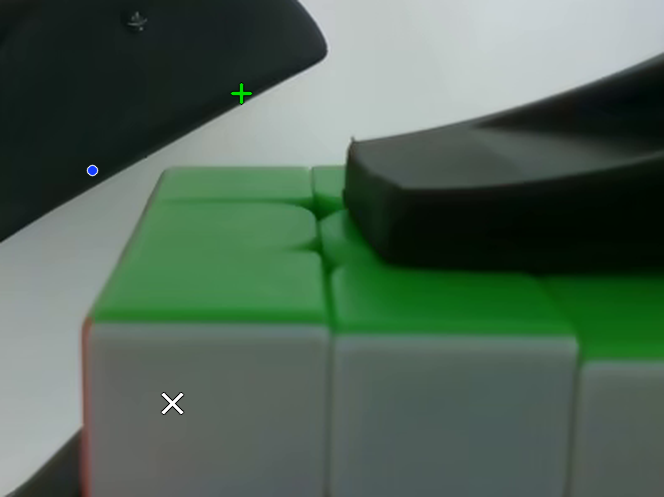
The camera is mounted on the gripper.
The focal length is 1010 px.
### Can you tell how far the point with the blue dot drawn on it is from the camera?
The point with the blue dot drawn on it sits about 0.334 m away.

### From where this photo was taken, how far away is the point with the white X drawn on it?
About 0.076 m.

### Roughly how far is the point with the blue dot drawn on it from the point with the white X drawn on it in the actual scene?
About 0.269 m, straight-line.

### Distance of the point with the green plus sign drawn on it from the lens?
Roughly 0.375 m from the viewpoint.

